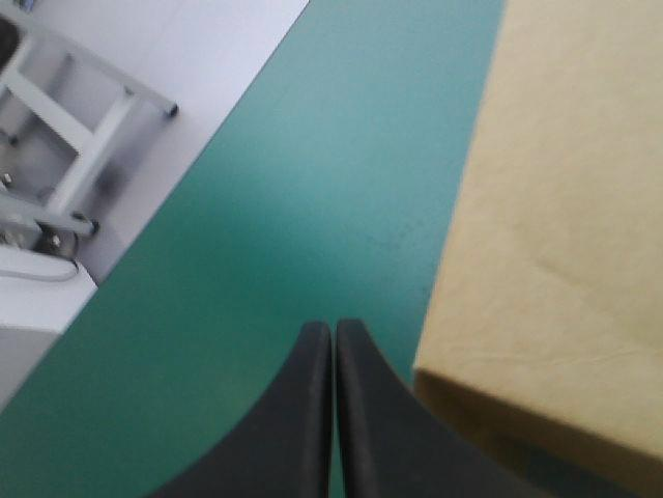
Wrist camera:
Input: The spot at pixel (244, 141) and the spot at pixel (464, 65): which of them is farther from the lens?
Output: spot at pixel (244, 141)
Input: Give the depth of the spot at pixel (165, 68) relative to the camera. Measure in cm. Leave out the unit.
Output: 203.7
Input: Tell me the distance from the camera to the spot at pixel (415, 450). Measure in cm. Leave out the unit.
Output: 6.8
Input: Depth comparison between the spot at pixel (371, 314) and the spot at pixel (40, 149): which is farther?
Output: spot at pixel (40, 149)
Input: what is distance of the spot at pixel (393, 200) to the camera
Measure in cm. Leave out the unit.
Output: 45.0
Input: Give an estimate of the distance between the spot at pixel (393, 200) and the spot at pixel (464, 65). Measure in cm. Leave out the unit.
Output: 13.4
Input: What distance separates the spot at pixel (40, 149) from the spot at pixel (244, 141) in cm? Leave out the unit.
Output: 199.4
